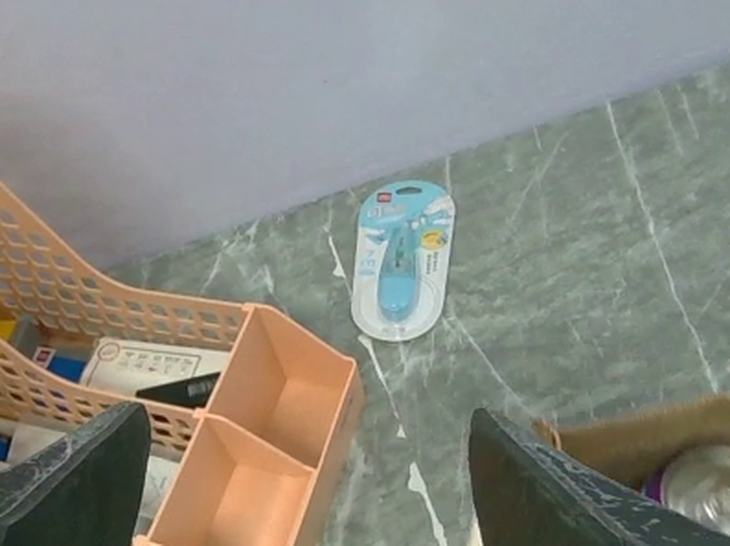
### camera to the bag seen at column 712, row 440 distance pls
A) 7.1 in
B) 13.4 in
B

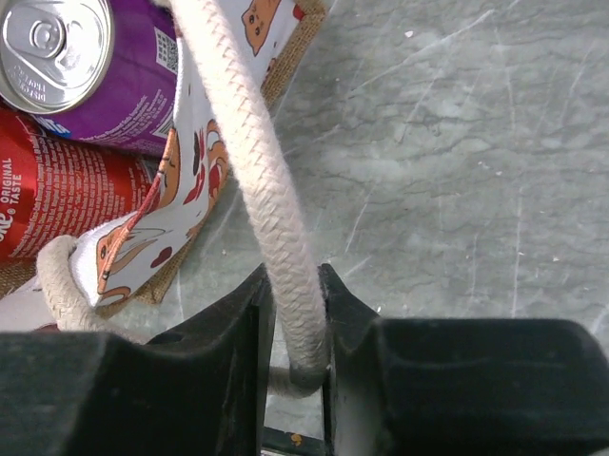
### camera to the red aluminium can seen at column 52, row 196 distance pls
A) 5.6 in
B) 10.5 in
A

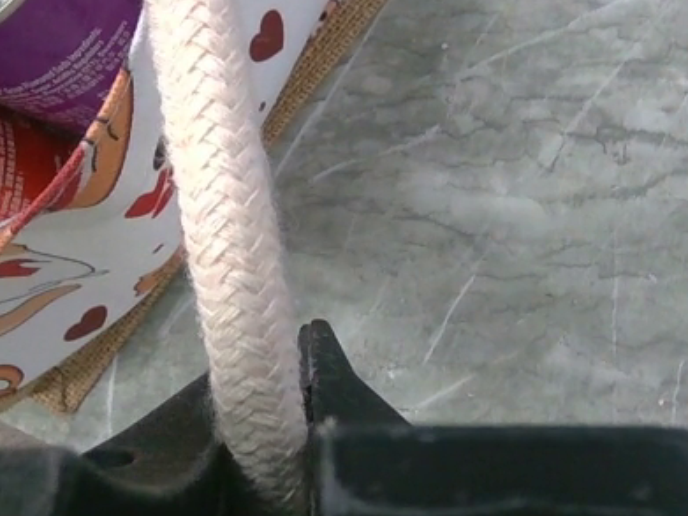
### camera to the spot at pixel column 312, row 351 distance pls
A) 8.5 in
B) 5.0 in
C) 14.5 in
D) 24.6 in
B

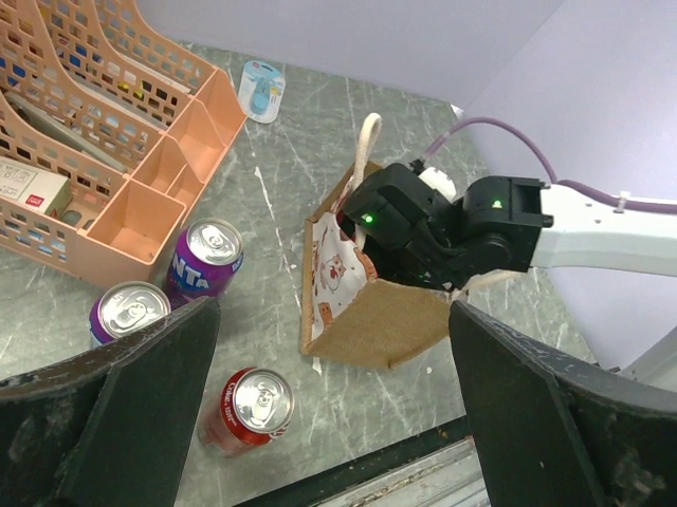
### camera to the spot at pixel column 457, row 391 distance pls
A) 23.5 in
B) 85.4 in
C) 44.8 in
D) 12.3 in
A

